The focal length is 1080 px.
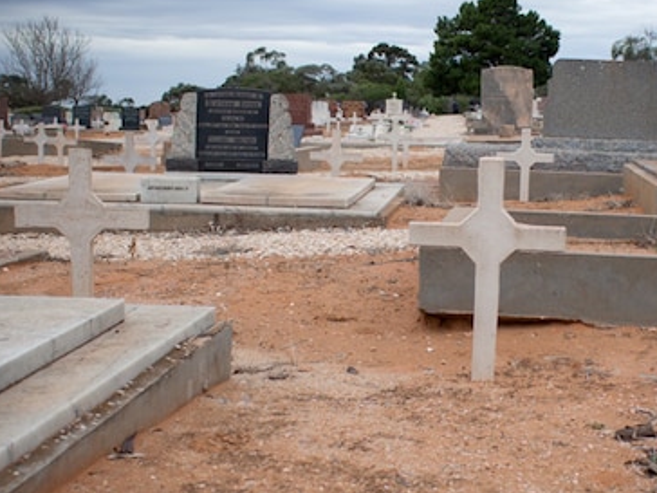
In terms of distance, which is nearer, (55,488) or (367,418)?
(55,488)

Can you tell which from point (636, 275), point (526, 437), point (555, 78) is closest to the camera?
point (526, 437)

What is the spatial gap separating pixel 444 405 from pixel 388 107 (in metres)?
28.1

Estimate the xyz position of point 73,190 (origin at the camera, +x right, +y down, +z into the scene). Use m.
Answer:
(-1.54, -0.34, 7.00)

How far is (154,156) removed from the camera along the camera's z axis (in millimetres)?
21832

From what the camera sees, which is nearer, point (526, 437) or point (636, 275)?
point (526, 437)

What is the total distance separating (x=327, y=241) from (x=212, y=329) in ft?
18.1

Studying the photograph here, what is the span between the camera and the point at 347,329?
7.45m

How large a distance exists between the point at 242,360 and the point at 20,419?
2.53 meters

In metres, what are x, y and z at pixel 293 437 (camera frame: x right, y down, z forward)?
(-0.14, 0.81, 4.65)

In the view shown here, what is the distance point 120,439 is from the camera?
4432 mm

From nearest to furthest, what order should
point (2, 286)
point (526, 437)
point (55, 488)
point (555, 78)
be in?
point (55, 488) → point (526, 437) → point (2, 286) → point (555, 78)

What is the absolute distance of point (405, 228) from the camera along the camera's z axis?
12215mm

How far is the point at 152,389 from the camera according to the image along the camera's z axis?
15.6 ft

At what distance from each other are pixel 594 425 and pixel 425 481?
1.12 metres

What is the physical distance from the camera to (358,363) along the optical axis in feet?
21.4

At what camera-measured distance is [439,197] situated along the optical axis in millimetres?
15348

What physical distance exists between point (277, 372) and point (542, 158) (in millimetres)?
8337

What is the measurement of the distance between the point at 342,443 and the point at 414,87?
2356 inches

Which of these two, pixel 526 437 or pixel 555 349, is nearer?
pixel 526 437

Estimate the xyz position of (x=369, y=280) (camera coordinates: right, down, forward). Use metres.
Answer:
(0.34, 0.28, 8.88)

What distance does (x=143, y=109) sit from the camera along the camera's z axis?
42266 millimetres

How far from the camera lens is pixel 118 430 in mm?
4414
